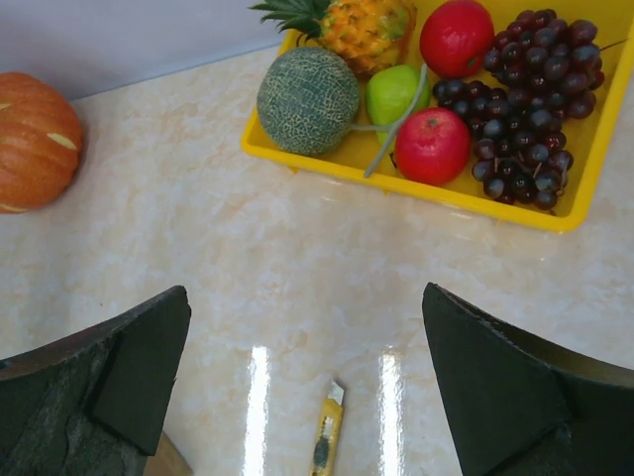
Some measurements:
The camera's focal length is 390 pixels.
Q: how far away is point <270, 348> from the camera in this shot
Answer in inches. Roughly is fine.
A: I'd say 18 inches.
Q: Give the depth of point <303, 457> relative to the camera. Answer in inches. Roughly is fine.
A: About 16 inches.
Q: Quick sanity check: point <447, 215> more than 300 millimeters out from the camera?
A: Yes.
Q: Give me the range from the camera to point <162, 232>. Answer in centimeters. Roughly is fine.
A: It's roughly 57 centimeters from the lens.
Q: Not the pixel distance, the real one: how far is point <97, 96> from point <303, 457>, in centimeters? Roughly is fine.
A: Just about 71 centimeters.
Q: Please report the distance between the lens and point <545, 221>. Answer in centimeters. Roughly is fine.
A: The depth is 33 centimeters.
